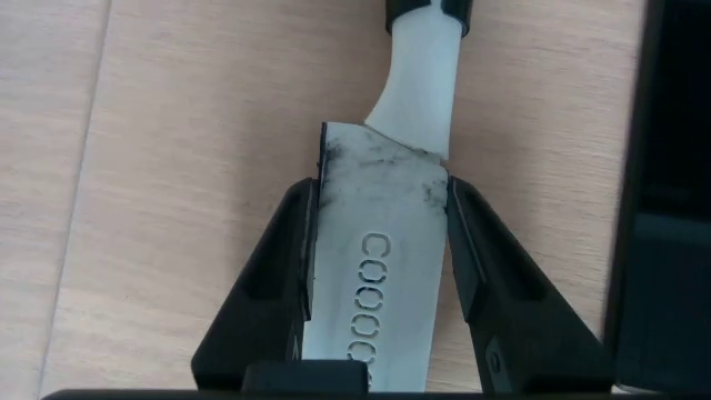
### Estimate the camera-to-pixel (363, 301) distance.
13.5cm

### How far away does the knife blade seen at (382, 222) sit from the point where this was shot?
13.7cm

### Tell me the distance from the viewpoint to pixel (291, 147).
14.9cm

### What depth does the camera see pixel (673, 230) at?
14.3cm

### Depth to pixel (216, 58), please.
15.2cm

